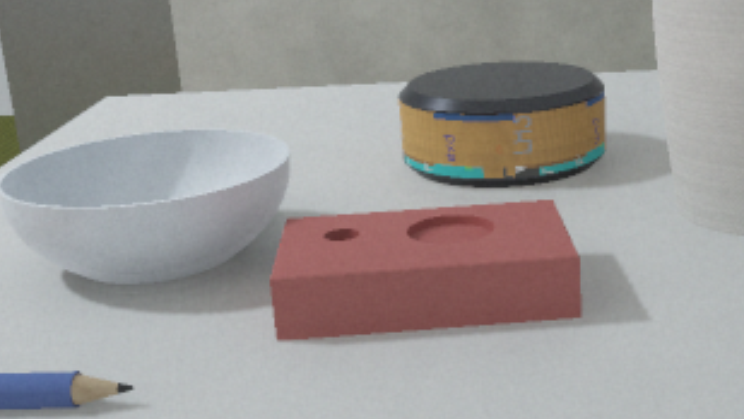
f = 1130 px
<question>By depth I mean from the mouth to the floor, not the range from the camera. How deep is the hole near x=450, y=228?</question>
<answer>Around 0.3 centimeters</answer>
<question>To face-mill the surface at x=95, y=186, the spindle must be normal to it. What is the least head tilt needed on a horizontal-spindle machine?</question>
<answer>Around 29°</answer>
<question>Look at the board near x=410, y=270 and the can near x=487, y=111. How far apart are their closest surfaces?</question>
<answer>Around 7.2 centimeters</answer>
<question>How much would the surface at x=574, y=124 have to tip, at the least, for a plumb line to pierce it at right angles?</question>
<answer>Around 90°</answer>
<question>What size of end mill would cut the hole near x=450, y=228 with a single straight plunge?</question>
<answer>Around 2.6 centimeters</answer>
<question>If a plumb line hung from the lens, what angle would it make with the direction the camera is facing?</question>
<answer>Around 72°</answer>
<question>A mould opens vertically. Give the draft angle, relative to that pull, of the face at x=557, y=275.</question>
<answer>Around 0°</answer>
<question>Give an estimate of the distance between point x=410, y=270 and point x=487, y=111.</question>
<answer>Around 13.1 centimeters</answer>
